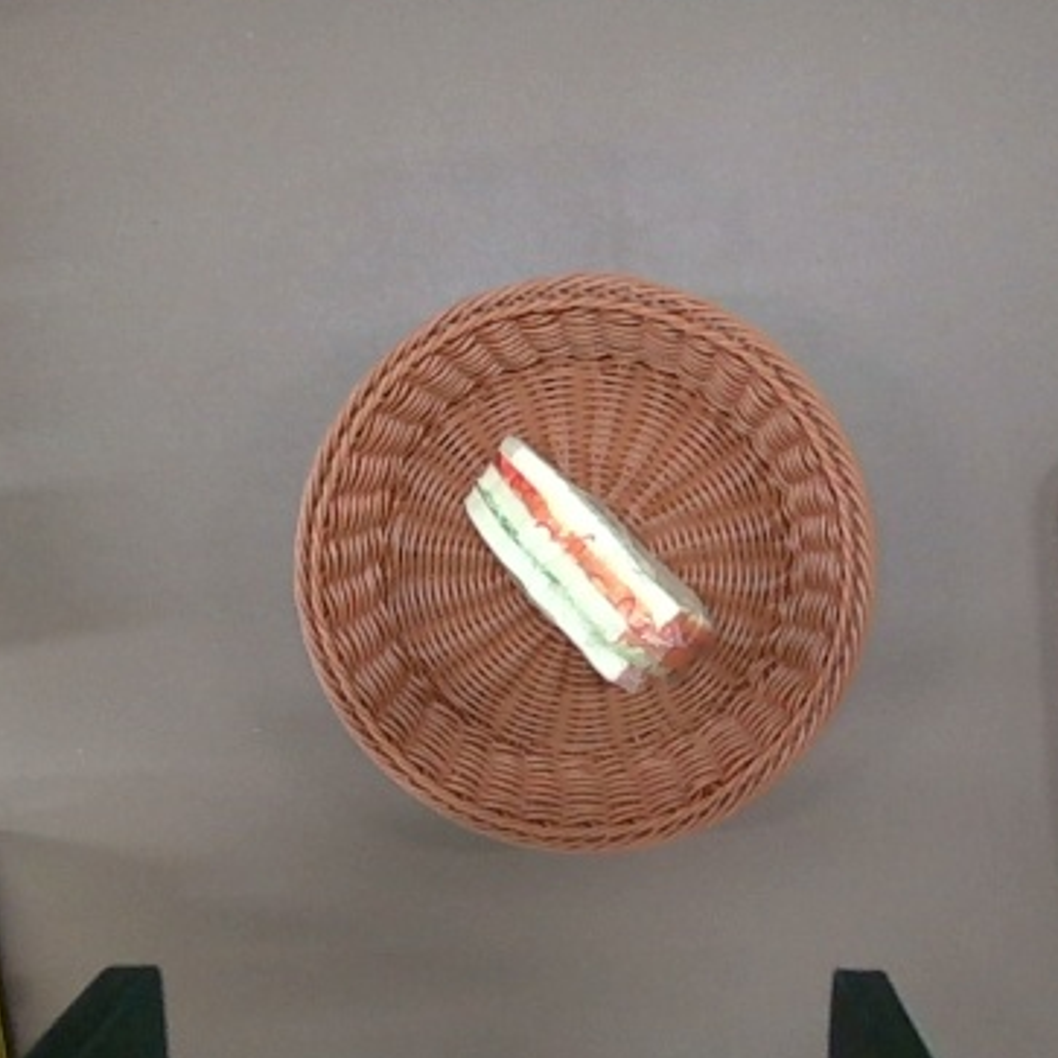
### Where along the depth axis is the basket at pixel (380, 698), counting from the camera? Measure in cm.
60.1 cm.

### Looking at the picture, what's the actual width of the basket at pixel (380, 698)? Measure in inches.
11.5 in.

